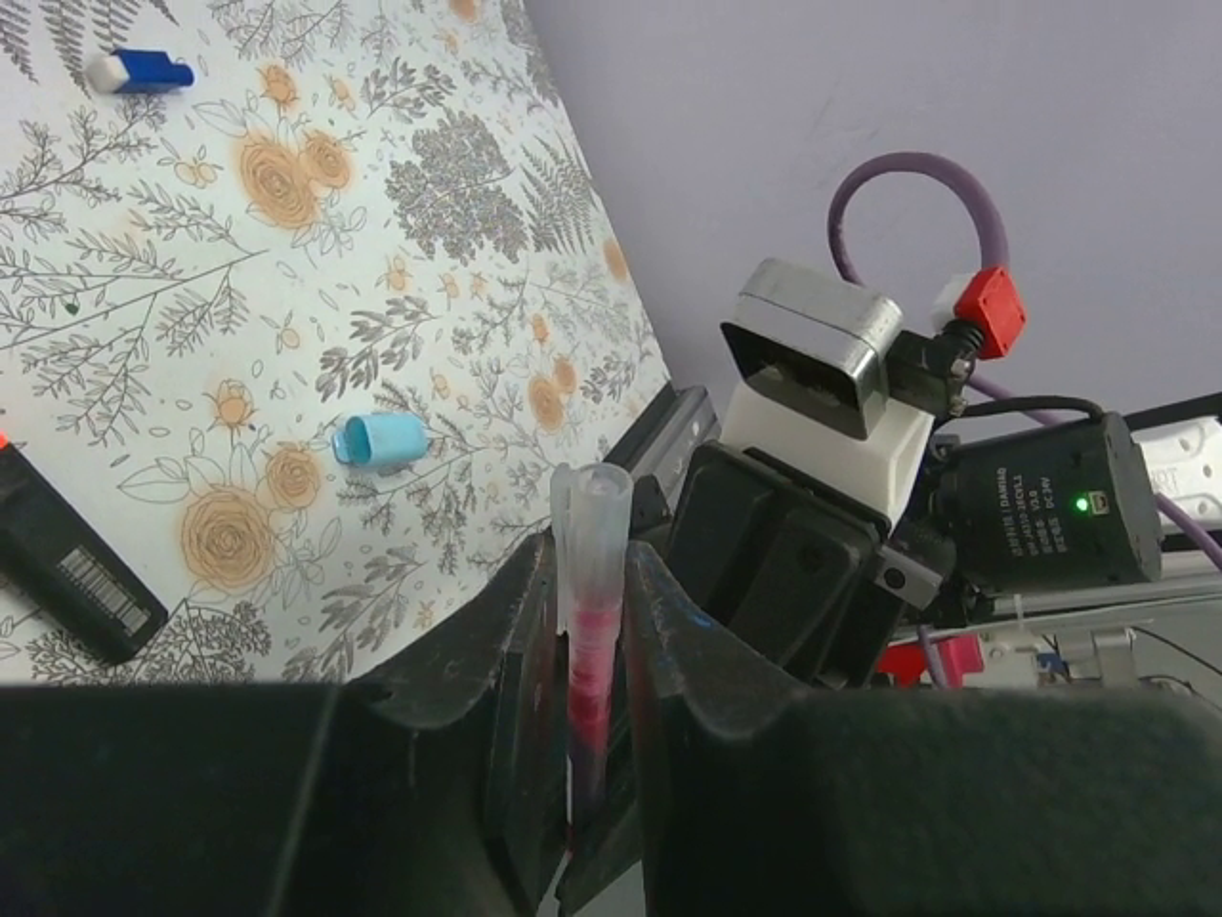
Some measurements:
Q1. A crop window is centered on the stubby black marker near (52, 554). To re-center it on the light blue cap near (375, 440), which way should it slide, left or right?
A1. Right

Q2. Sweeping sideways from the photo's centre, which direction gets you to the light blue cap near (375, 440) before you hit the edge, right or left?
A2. Left

